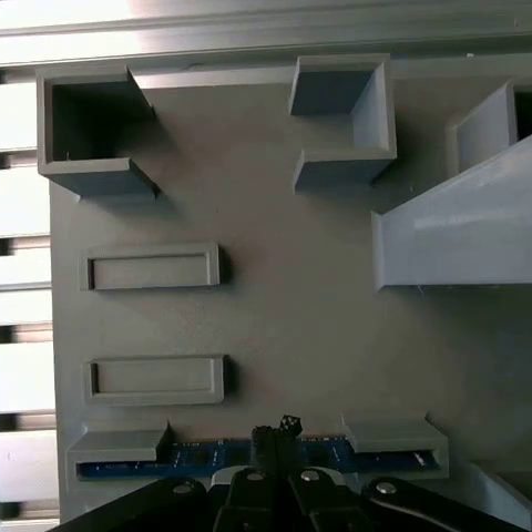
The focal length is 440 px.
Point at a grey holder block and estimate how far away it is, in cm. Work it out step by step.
Pixel: (89, 105)
Opposite edges: (95, 66), (97, 195)
Size in the image = sqrt((97 - 95)^2 + (195 - 66)^2) = 129 px
True size ≈ 4.9 cm
Distance = focal length * true size / size in the image = 440 * 4.9 / 129 = 16.7 cm
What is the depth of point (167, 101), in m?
0.194
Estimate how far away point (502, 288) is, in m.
0.189
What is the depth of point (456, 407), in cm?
18.8
